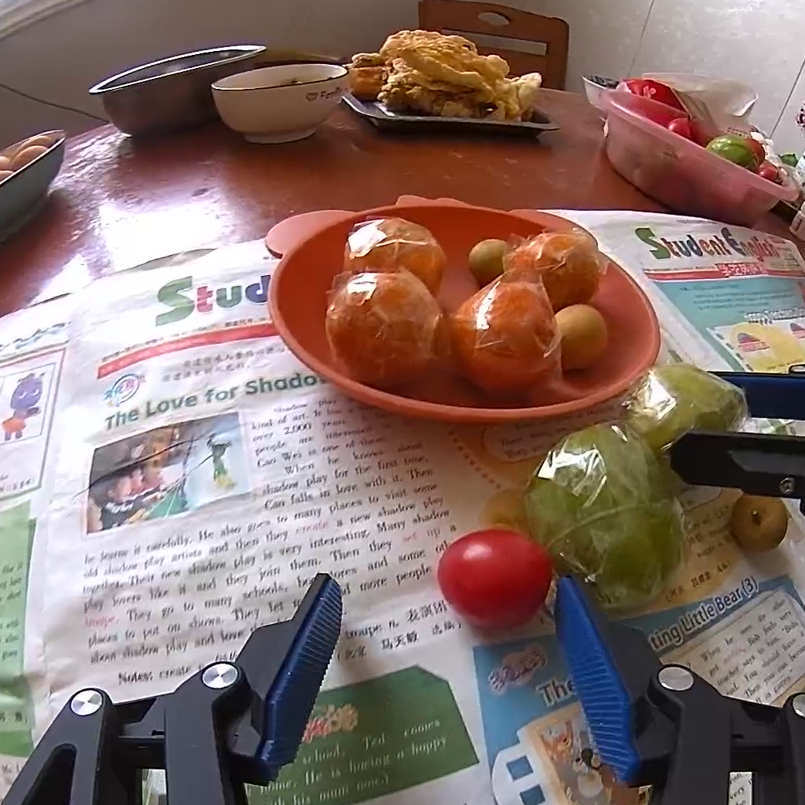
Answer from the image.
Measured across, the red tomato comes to 0.029 m.
